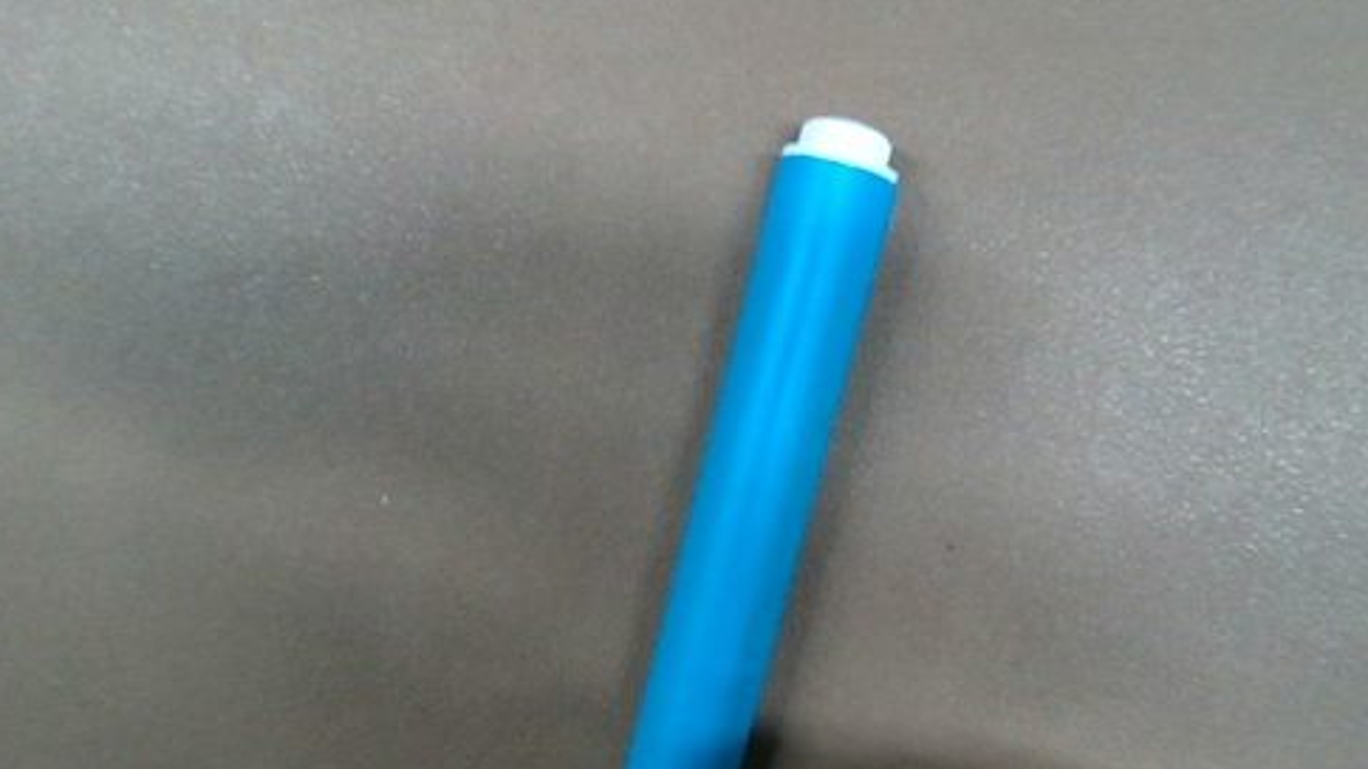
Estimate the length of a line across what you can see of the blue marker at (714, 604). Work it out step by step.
Real size ~ 1.5 cm
Opposite edges: (672, 594), (781, 622)
Size in pixels = sqrt((781 - 672)**2 + (622 - 594)**2) = 113 px
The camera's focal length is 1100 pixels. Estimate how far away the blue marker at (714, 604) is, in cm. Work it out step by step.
Depth = focal length * real size / size in pixels = 1100 * 1.5 / 113 = 14.6 cm
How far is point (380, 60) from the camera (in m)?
0.149
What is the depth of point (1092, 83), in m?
0.141
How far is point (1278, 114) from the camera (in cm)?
13.9
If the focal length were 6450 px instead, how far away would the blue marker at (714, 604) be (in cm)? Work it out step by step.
Depth = focal length * real size / size in pixels = 6450 * 1.5 / 113 = 85.6 cm
